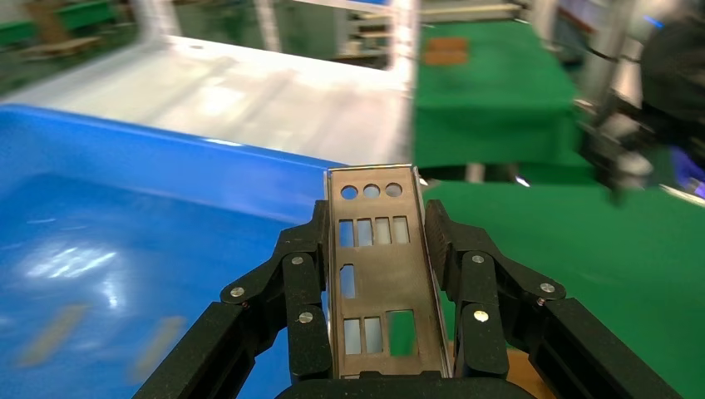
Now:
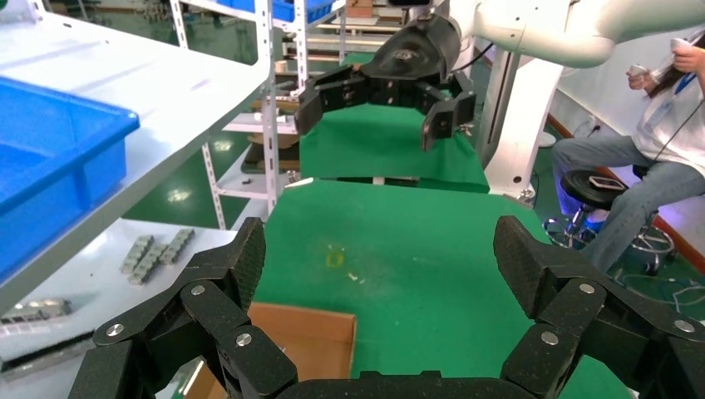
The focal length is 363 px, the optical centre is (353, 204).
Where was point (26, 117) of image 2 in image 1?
[234, 181]
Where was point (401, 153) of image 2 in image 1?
[508, 136]
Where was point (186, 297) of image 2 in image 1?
on the gripper
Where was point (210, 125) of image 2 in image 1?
[388, 155]
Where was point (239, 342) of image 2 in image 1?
on the gripper
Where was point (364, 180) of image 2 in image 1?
[465, 168]
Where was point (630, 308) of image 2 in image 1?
on the gripper
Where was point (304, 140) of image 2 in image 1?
hidden
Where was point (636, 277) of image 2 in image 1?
out of view
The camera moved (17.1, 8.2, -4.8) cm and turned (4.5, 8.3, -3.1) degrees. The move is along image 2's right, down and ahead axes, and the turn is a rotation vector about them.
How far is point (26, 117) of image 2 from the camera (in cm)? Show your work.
Match in image 1: (234, 181)
Lens distortion: small
Corrected for the turn = (234, 181) rotated by (-4.5, -8.3, 3.1) degrees = (174, 201)
Parallax in x = 174 - 26 = 148 px
Pixels from centre = 174 - 353 = -179 px
Depth = (focal length · move right - pixels from centre · move ahead) / parallax = (363 · 17.1 - (-179) · (-4.8)) / 148 = (6207.3 - 859.2) / 148 = 5348.1 / 148 = 36.1 cm
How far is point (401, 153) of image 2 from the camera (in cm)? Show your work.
Match in image 1: (508, 136)
Lens distortion: small
Corrected for the turn = (508, 136) rotated by (-4.5, -8.3, 3.1) degrees = (450, 174)
Parallax in x = 450 - 401 = 49 px
Pixels from centre = 450 - 353 = 97 px
Depth = (focal length · move right - pixels from centre · move ahead) / parallax = (363 · 17.1 - 97 · (-4.8)) / 49 = (6207.3 - (-465.6)) / 49 = 6672.9 / 49 = 136.2 cm
